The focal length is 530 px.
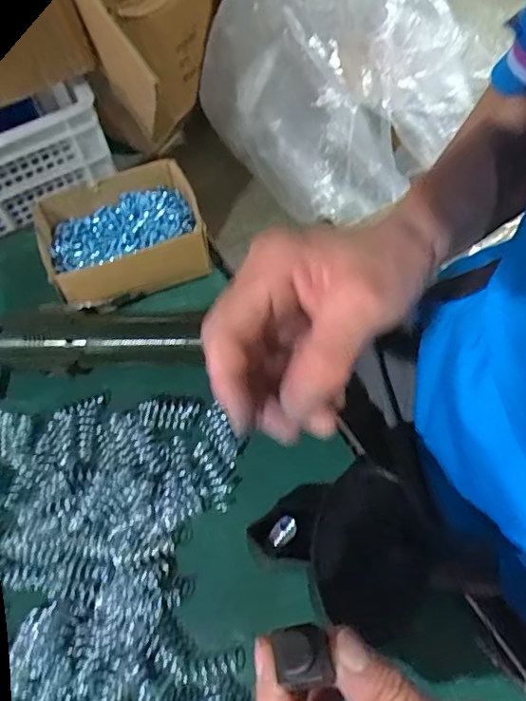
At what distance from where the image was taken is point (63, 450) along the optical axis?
379 millimetres

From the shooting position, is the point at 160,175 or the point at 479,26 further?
the point at 479,26

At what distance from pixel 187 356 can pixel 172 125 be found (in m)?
1.300

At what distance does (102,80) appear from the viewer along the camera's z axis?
2.755ft

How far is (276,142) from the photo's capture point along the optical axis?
1.078 m

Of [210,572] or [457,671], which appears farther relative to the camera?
[210,572]

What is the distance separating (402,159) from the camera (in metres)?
1.149

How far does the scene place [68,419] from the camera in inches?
15.43

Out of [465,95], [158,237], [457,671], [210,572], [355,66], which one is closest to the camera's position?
[457,671]

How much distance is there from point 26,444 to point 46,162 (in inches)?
23.84

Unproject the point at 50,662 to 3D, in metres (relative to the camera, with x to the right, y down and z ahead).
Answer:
(-0.125, 0.184, 0.315)

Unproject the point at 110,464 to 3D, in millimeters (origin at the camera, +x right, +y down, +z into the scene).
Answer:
(-107, 80, 374)

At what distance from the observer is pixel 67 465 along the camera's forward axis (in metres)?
0.374

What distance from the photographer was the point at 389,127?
100.3 cm

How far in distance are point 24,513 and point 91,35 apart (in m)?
0.636

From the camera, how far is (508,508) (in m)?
0.320

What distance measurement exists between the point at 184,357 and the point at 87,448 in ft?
0.313

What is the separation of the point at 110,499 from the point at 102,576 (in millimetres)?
47

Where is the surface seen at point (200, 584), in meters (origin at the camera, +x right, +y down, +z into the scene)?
(-0.040, 0.149, 0.340)

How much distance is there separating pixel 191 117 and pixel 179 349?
1.339 meters

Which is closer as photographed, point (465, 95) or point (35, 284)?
point (35, 284)

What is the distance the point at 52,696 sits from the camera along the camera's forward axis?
30.8 cm

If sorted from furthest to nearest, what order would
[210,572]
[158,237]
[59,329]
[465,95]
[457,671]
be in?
[465,95] > [158,237] > [59,329] > [210,572] > [457,671]
